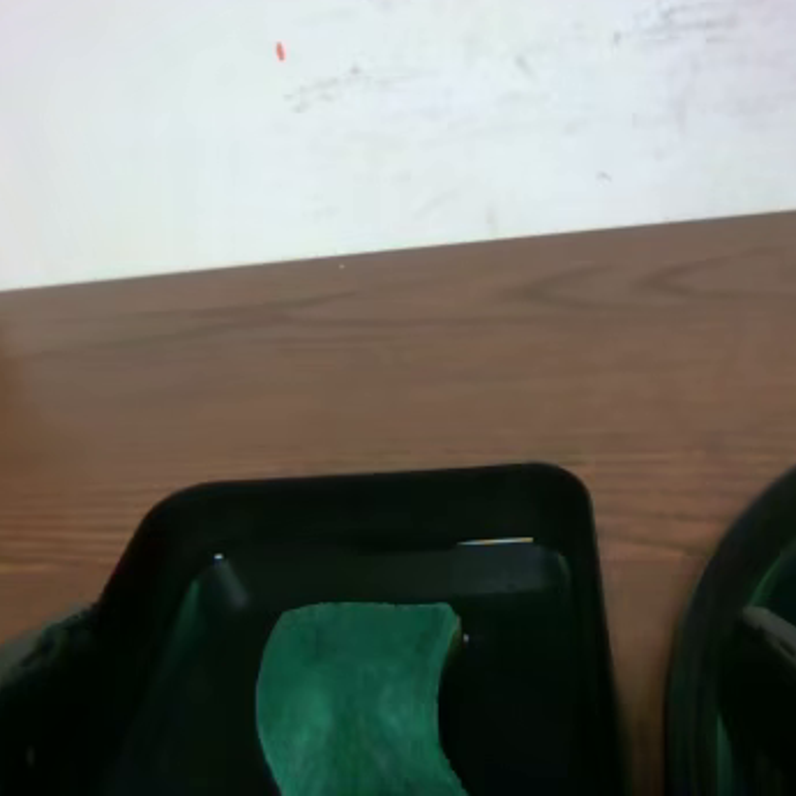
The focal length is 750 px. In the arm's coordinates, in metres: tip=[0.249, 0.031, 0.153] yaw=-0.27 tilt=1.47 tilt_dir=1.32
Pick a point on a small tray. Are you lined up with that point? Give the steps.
Small tray: at (538, 681)
Spot straight below the gripper: below the picture
Error right in the picture ≈ 0.022 m
Error up in the picture ≈ 0.108 m
Picture right, in the arm's axes = (cos(yaw), sin(yaw)) = (cos(-0.27), sin(-0.27)) = (0.964, -0.267)
Picture up, in the arm's axes = (-sin(yaw), cos(yaw)) = (0.267, 0.964)
Move = error right * picture right + error up * picture up = 0.022 * (0.964, -0.267) + 0.108 * (0.267, 0.964) = (0.050, 0.098) m
Target = tip + move = (0.249, 0.031) + (0.050, 0.098) = (0.299, 0.129) m
Length of the move = sqrt(0.050^2 + 0.098^2) = 0.110 m
Lined up (within 0.02 m)? 0.110 >= 0.02, so no
